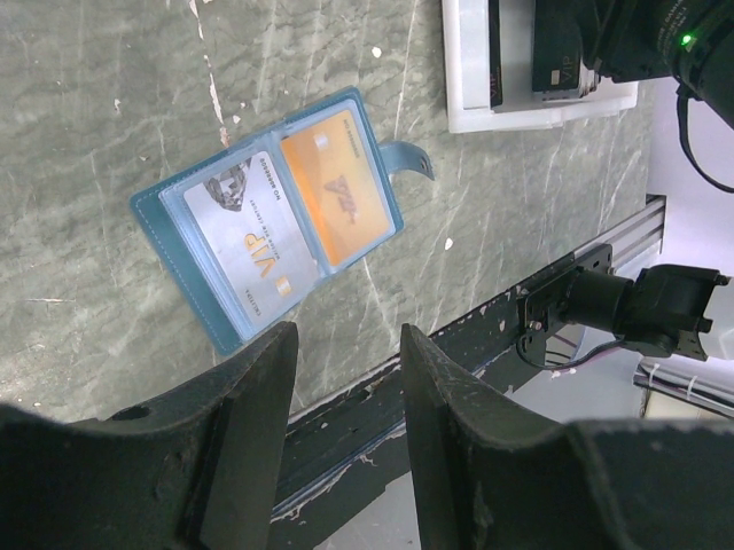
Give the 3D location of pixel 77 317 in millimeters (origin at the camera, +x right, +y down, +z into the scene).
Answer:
(-140, 19, 216)

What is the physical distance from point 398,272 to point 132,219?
0.19m

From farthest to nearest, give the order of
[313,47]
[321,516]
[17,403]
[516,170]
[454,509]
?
[516,170], [321,516], [313,47], [17,403], [454,509]

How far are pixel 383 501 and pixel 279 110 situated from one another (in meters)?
0.32

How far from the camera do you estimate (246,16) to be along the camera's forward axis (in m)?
0.24

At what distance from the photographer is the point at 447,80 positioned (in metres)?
0.33

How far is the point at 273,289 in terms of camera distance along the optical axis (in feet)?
0.87

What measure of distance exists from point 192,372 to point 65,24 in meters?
0.18

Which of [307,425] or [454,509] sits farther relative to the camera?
[307,425]

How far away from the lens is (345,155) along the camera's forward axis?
0.929 feet

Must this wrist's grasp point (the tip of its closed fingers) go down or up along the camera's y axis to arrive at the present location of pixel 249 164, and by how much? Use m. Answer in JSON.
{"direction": "up", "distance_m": 0.080}

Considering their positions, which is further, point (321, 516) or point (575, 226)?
point (575, 226)

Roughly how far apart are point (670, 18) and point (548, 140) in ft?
0.69

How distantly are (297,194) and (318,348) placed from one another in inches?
4.34

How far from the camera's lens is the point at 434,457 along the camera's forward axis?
0.233 ft

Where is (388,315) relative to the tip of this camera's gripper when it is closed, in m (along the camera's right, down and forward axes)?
(0.016, 0.011, 0.202)

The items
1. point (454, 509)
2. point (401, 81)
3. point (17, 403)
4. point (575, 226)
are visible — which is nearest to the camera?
point (454, 509)

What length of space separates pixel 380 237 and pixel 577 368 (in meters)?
0.42

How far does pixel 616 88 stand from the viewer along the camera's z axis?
359 mm

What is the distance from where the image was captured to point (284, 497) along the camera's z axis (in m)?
0.32

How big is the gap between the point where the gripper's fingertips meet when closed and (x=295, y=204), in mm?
140

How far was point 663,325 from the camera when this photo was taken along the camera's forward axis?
0.41m

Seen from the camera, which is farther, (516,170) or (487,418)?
(516,170)

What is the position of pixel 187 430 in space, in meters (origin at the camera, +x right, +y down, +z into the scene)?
(-0.025, 0.021, 0.063)

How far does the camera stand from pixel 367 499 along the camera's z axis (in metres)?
0.37

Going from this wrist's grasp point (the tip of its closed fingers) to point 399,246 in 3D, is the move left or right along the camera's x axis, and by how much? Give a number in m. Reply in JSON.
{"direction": "right", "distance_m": 0.025}

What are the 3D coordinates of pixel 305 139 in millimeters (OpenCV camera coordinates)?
(-36, -82, 264)
